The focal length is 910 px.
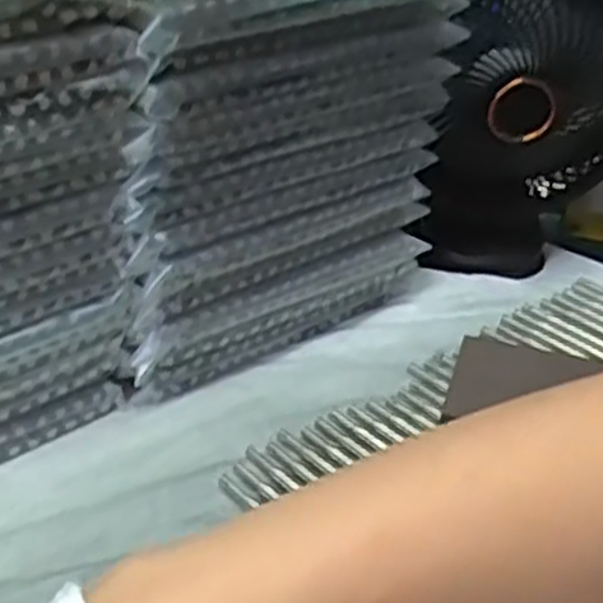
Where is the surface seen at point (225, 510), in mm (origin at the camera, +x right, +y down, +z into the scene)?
(-34, 91, 405)

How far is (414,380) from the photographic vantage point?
0.483 m

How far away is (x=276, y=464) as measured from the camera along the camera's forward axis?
1.399ft

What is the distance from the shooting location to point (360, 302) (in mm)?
537

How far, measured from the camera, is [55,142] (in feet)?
1.200

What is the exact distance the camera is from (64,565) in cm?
37.7

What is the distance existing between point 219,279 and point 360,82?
121 millimetres

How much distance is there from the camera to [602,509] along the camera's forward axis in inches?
11.01

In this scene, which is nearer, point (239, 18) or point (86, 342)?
point (239, 18)

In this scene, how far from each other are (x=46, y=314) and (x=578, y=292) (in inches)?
12.81

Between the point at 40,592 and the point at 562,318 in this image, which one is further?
the point at 562,318

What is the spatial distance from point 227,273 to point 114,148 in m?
0.094

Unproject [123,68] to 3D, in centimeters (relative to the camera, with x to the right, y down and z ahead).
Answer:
(-7.4, -9.6, 36.7)

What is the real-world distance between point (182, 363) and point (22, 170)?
0.149 metres

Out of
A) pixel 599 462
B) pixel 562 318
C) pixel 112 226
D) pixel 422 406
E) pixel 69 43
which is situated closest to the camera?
pixel 599 462

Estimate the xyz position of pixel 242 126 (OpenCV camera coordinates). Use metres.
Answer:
(-0.027, -0.080, 0.411)

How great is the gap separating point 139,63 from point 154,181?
5.5 cm

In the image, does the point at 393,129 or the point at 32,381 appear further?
the point at 393,129

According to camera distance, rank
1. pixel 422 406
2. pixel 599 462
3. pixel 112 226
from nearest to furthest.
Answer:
1. pixel 599 462
2. pixel 112 226
3. pixel 422 406

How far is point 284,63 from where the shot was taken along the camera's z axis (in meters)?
0.408

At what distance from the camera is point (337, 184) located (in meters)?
0.473

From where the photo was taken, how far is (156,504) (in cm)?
39.9

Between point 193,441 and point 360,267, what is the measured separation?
0.451 ft
